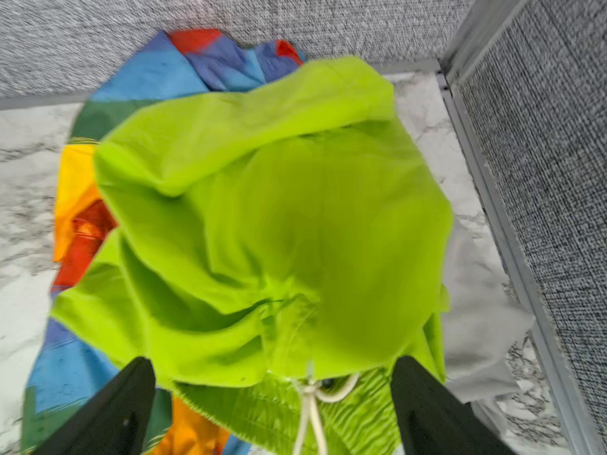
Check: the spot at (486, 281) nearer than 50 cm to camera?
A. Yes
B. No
A

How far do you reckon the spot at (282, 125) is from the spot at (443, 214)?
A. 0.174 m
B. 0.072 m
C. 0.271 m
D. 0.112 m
D

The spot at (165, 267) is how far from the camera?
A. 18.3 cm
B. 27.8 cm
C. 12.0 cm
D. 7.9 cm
A

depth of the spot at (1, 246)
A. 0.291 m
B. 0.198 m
A

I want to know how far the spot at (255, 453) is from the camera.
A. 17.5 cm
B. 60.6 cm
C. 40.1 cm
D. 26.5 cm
D

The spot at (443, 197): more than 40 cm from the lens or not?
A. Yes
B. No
B

